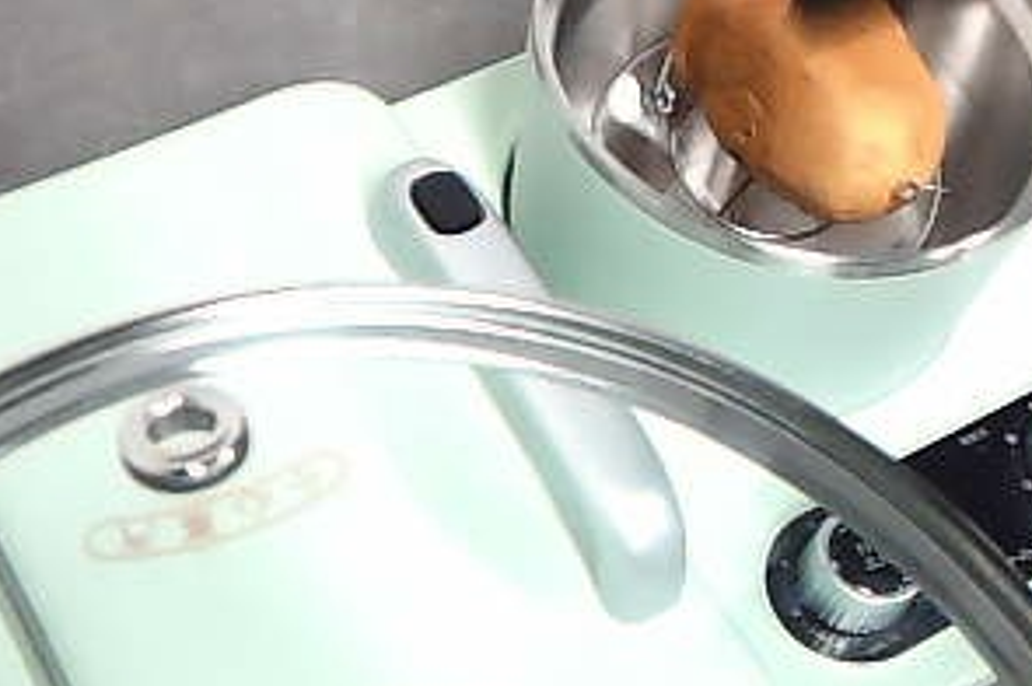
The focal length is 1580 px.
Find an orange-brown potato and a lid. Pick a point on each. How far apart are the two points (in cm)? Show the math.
Orange-brown potato: at (820, 99), depth ≈ 44.3 cm
Lid: at (246, 568), depth ≈ 41.8 cm
Gap across the image ≈ 20.3 cm
Depth gap = 44.3 - 41.8 = 2.5 cm
Distance = √(gap across the image² + depth gap²) = √(20.3² + 2.5²) = 20.5 cm
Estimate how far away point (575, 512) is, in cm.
41.8
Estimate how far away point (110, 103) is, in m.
0.596
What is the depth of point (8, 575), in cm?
43.5
